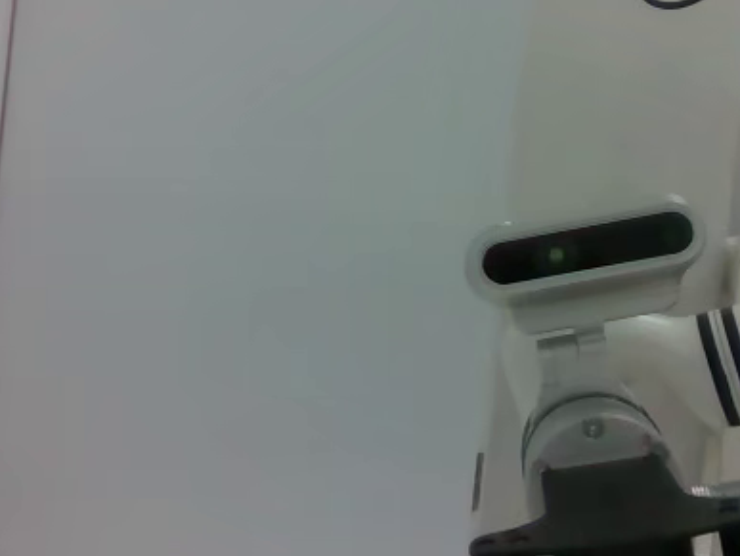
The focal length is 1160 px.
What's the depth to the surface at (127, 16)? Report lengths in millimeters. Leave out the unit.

885

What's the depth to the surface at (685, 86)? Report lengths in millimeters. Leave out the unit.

1818

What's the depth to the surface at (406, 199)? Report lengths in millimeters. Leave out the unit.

853

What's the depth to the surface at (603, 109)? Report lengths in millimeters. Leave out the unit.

1831

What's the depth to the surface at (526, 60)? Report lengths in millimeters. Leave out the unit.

845

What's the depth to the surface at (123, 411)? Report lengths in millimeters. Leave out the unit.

881

